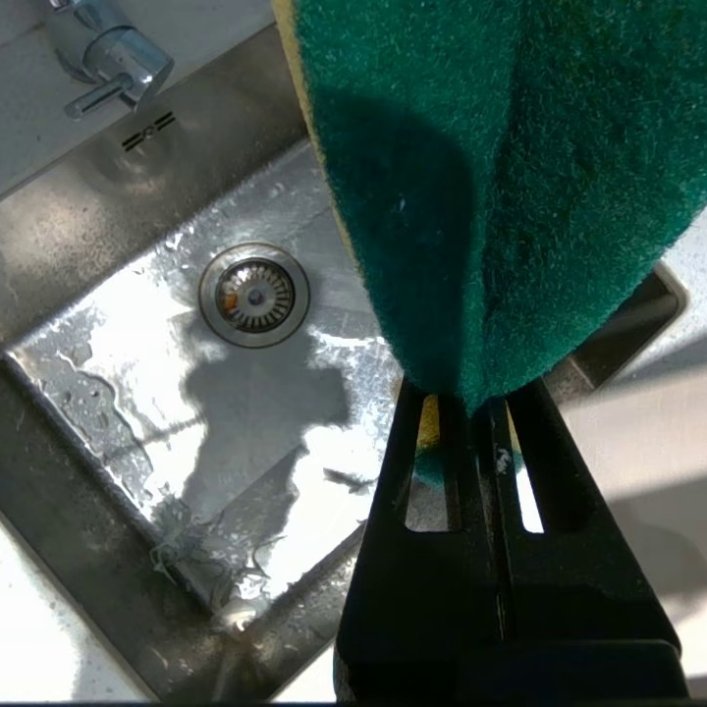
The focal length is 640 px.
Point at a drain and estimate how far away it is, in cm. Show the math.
Location: (254, 288)
Opposite edges: (199, 295), (308, 295)
Size in the image = 308 - 199 = 109 px
Actual size ≈ 11.8 cm
Depth = focal length · actual size / size in the image = 640 · 11.8 / 109 = 69.3 cm
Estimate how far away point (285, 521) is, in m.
0.671
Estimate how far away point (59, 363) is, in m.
0.665
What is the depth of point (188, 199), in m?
0.670
